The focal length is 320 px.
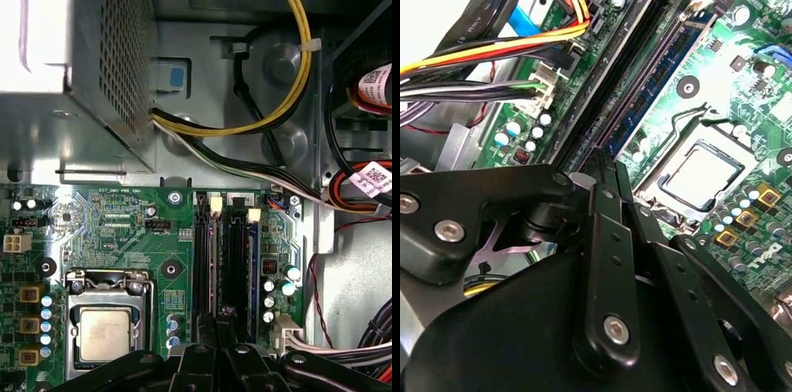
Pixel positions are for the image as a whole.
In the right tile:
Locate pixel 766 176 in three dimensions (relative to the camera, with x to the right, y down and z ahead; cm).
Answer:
(10.3, -1.2, 19.9)

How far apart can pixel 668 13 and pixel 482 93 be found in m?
0.092

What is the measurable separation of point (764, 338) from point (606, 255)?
0.050 m

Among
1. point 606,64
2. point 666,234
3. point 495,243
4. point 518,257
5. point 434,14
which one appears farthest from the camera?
point 518,257

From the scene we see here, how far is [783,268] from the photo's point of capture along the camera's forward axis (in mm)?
239

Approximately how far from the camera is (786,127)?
0.184 metres

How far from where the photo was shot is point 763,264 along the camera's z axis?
0.778 feet

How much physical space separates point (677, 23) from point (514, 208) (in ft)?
0.382

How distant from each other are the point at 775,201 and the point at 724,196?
3.0 cm

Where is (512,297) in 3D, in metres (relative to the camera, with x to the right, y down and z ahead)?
(-0.018, 0.022, 0.070)

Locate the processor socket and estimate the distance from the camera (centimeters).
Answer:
[700,171], 19.2 centimeters

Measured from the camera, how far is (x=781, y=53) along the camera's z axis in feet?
0.492

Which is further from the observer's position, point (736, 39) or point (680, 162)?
point (680, 162)

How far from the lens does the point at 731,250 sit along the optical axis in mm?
230

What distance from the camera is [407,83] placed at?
0.385 ft

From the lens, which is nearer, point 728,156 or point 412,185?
point 412,185

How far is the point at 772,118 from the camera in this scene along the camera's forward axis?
0.592ft

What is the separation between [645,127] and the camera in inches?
7.18
